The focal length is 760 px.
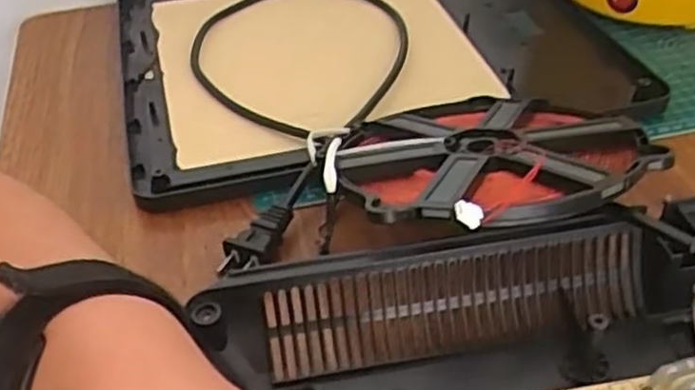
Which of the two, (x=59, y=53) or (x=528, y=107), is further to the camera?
(x=59, y=53)

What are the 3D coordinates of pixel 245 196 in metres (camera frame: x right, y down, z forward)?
(-0.060, 0.001, 0.444)

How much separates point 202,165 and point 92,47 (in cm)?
19.5

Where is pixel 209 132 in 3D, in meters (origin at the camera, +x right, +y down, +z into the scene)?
(-0.089, -0.040, 0.484)

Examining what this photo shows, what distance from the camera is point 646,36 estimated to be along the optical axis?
572 mm

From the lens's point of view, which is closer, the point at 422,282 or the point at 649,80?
the point at 422,282

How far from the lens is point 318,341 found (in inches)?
13.52

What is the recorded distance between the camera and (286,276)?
0.332m

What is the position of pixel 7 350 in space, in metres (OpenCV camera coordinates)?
(-0.115, 0.053, 0.255)

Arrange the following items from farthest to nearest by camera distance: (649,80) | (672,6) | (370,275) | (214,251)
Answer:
(672,6)
(649,80)
(214,251)
(370,275)

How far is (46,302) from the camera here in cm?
25.1

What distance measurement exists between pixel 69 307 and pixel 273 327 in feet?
0.356

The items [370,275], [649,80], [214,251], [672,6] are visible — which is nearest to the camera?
[370,275]

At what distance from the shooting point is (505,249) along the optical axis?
34.8 cm

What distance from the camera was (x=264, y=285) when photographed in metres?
0.332

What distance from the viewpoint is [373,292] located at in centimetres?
34.1

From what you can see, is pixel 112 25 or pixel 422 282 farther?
pixel 112 25

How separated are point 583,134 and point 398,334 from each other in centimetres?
14.8

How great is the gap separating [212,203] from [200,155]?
3.9cm

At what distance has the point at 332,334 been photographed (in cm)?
34.4

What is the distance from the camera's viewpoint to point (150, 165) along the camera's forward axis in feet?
1.509

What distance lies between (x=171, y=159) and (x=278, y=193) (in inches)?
2.89

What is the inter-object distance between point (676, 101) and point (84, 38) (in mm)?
445
